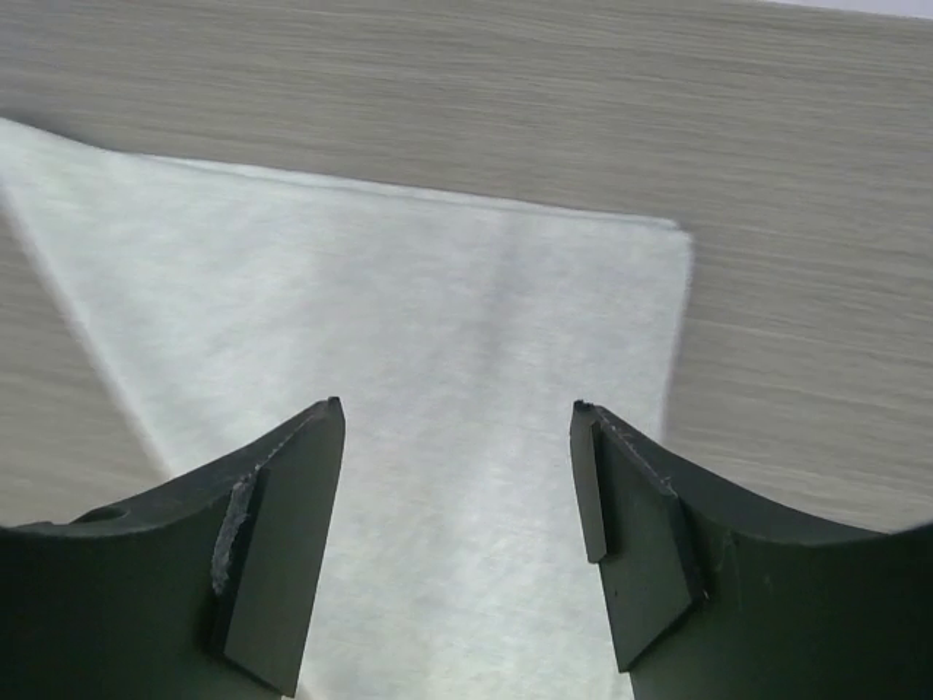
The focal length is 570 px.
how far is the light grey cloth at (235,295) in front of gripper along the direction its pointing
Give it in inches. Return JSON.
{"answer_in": 7.3}
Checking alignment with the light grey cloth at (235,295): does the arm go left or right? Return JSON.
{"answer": "left"}
